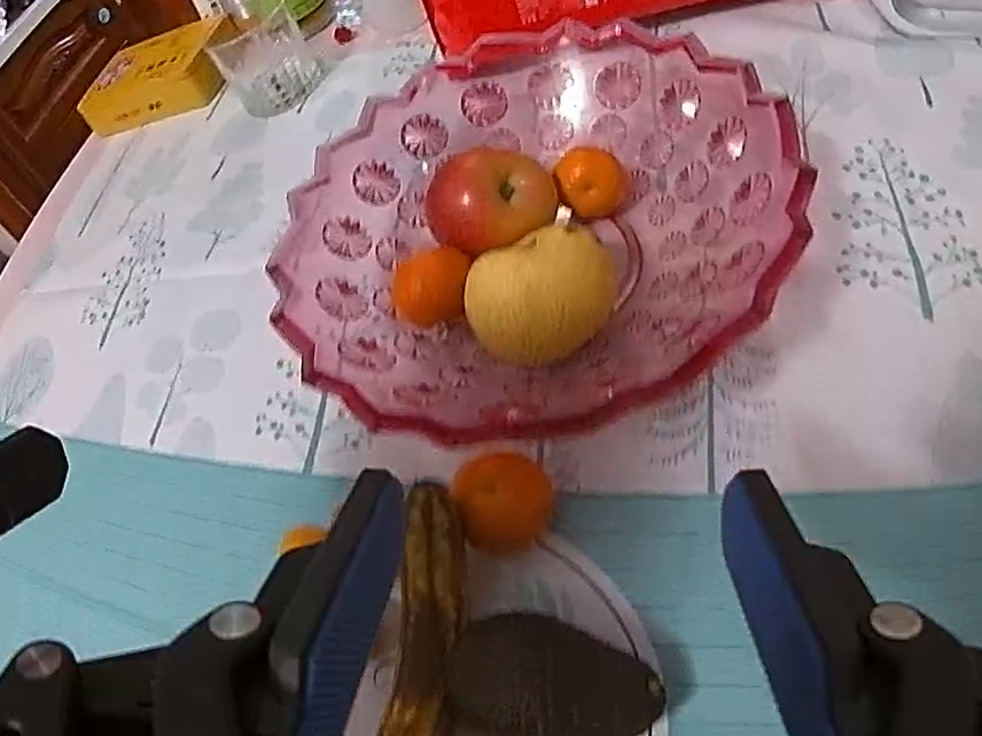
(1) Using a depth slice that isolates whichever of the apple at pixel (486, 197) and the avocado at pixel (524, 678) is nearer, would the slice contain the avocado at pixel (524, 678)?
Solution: yes
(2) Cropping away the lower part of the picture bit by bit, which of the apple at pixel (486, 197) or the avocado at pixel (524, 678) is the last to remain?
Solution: the apple
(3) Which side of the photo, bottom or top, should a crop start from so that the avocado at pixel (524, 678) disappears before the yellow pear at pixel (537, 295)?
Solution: bottom
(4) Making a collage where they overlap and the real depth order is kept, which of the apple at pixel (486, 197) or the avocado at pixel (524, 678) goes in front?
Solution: the avocado
